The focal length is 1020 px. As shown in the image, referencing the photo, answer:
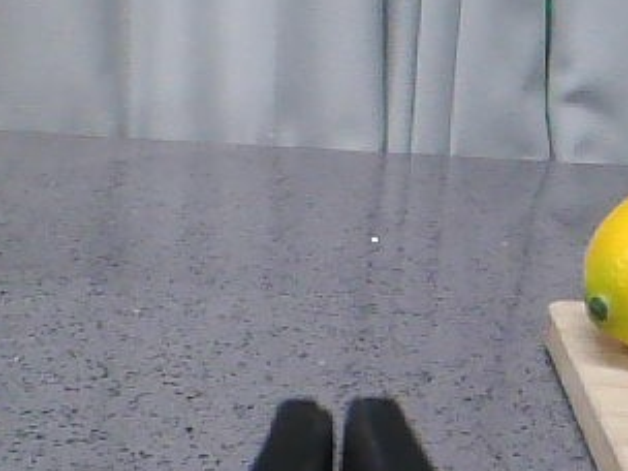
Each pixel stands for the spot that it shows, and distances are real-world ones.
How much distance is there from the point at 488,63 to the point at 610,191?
0.416 ft

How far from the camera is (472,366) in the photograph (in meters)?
0.409

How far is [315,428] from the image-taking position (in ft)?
0.342

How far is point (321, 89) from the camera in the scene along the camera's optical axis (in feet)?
2.408

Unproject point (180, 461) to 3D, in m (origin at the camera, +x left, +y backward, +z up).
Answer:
(0.043, -0.334, -0.073)

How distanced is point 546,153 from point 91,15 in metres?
0.345

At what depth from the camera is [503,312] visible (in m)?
0.464

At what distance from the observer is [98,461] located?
0.332 meters

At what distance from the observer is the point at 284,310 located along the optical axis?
0.455 meters

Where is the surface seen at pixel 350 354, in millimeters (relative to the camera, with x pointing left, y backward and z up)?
(-15, -416, -48)

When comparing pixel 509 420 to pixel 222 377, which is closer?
pixel 509 420

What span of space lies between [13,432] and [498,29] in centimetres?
47.6

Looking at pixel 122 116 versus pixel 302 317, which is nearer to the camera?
pixel 302 317

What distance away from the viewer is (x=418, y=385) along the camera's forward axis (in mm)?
391

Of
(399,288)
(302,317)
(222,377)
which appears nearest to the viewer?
(222,377)

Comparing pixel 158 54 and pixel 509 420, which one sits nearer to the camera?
pixel 509 420

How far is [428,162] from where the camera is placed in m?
0.723

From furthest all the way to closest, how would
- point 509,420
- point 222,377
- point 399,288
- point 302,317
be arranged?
point 399,288, point 302,317, point 222,377, point 509,420

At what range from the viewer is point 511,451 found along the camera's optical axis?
0.348 m

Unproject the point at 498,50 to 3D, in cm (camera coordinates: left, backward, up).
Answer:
(-13.1, -71.3, 13.1)

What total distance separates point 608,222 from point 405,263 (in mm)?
159

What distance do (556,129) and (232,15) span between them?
9.89 inches

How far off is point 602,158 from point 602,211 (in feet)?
0.415
